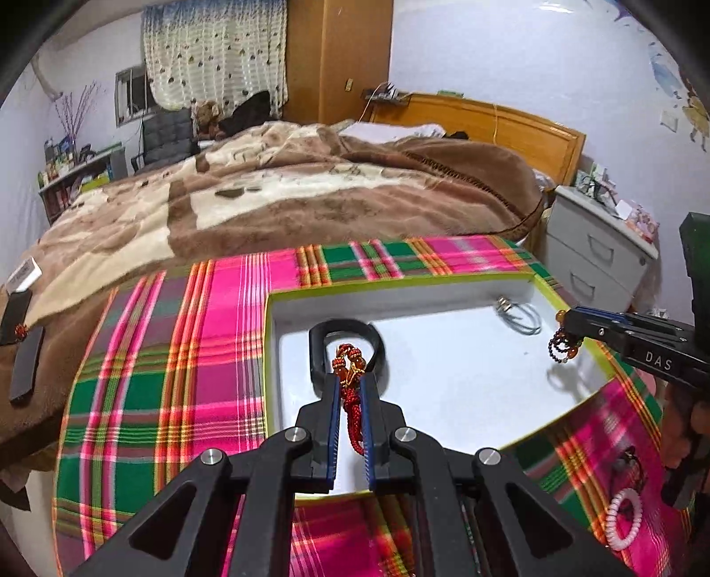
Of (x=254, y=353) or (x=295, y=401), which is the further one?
(x=254, y=353)

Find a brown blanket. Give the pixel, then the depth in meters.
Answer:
(310,195), 0.609 meters

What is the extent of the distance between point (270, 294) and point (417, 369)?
127mm

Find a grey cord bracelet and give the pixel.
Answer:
(521, 317)

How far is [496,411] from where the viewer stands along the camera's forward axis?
0.171m

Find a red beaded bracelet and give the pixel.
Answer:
(351,400)

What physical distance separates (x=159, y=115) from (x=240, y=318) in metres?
2.421

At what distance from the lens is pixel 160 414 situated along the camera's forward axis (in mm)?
151

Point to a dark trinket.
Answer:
(627,461)

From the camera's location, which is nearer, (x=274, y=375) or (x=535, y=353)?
(x=274, y=375)

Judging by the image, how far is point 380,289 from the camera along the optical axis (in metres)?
0.228

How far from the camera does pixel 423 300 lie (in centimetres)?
24.2

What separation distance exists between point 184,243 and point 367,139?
1188mm

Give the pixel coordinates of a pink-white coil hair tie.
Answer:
(626, 516)

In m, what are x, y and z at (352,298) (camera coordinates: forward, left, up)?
(0.225, 0.000, 0.010)

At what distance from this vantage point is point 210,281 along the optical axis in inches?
10.53

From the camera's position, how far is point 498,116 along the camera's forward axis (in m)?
0.951

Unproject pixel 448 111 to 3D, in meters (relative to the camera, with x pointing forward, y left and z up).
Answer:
(1.181, -0.551, 1.139)

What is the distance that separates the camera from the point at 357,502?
12.7 cm

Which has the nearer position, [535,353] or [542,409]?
[542,409]

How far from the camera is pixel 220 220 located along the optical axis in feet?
1.683

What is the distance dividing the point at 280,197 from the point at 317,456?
2.024 ft

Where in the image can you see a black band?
(377, 345)
